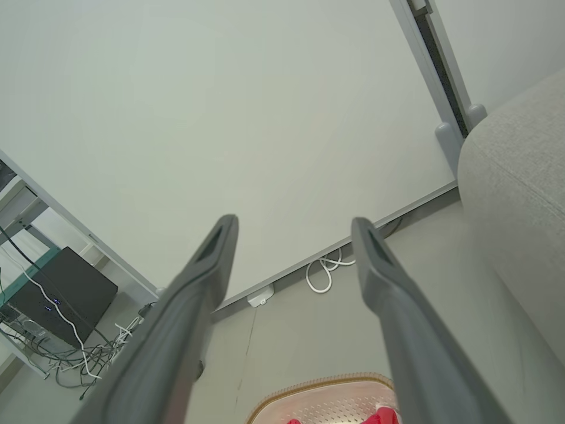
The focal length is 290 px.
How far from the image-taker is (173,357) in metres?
0.063

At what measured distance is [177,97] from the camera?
2.161 ft

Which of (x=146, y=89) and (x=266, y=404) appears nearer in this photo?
(x=266, y=404)

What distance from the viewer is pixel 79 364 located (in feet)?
4.912

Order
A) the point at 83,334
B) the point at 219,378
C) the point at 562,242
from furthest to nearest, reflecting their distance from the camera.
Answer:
the point at 83,334
the point at 219,378
the point at 562,242

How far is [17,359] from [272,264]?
2.477m

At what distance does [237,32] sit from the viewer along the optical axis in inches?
23.10

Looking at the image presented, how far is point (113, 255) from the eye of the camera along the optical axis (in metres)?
0.896

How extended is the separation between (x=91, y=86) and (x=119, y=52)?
10.7 cm

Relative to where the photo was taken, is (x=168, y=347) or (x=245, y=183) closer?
(x=168, y=347)

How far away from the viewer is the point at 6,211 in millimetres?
1055

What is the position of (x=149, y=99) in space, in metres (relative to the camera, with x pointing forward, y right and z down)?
(0.663, -0.304, -0.257)

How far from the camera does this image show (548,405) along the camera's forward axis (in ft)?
1.222

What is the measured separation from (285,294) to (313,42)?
0.712 meters

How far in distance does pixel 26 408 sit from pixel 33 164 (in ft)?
5.218

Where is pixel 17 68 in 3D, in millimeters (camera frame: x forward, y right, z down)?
(641, -594, -322)

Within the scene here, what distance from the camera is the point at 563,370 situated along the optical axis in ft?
1.271

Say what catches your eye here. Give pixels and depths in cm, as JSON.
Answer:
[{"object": "basket", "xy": [329, 400], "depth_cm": 47.3}]
